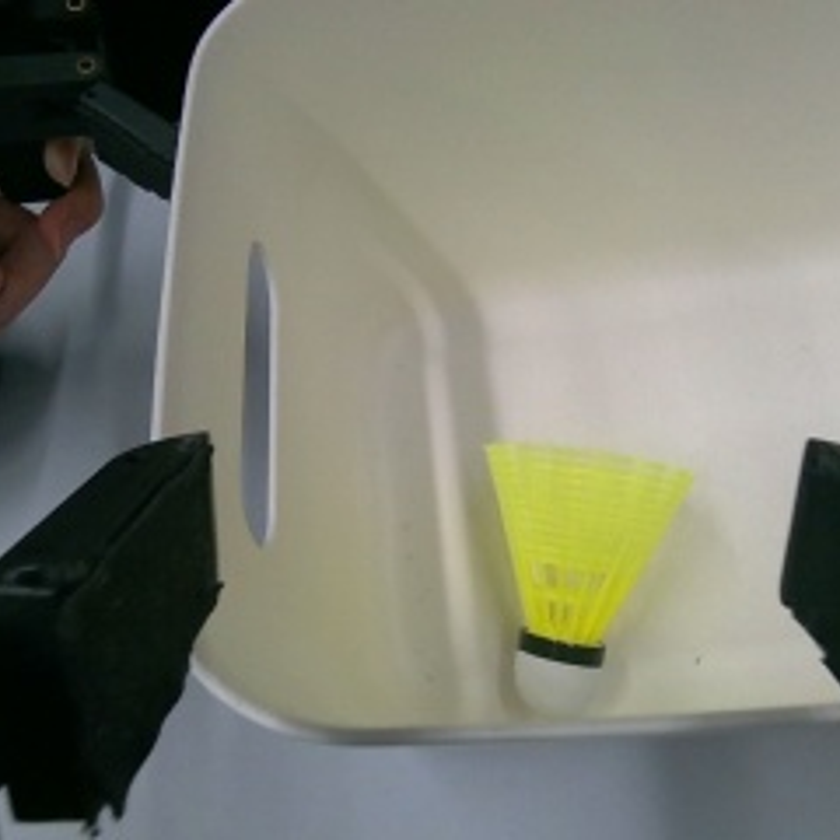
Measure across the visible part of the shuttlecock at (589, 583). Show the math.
Real span ~ 7.8 cm
Endpoints: (589, 453), (589, 701)
Apparent span = 701 - 453 = 248 px
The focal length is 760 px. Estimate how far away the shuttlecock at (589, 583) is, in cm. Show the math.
Depth = focal length * real span / apparent span = 760 * 7.8 / 248 = 23.9 cm
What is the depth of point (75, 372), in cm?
32.0
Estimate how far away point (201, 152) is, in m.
0.17
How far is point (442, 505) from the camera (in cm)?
27.2
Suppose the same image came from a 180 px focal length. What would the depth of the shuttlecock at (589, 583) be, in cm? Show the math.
Depth = focal length * real span / apparent span = 180 * 7.8 / 248 = 5.7 cm
